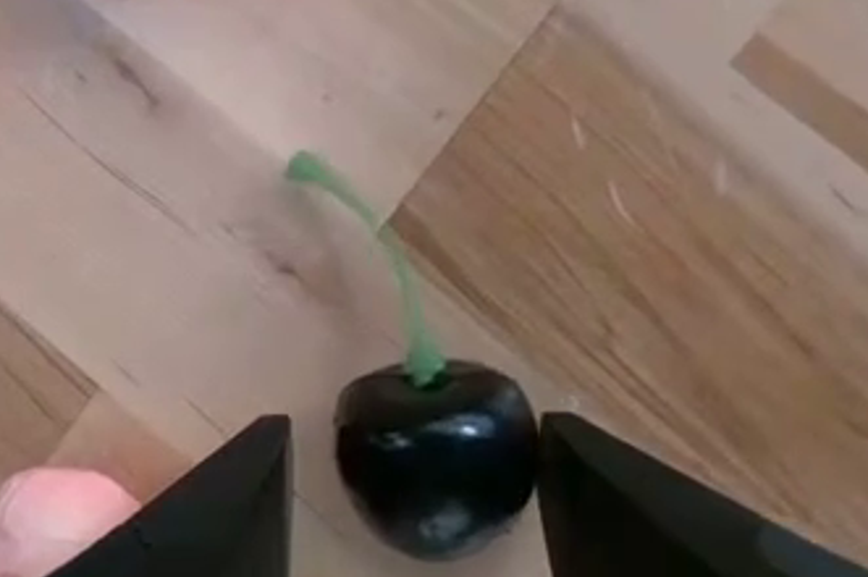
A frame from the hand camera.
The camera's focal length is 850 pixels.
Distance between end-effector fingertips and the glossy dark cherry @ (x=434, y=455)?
Approximately 0.004m.
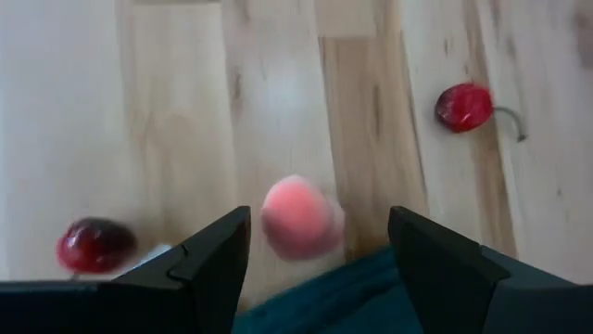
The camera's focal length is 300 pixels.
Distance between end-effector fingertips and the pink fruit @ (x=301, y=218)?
Approximately 0.009m.
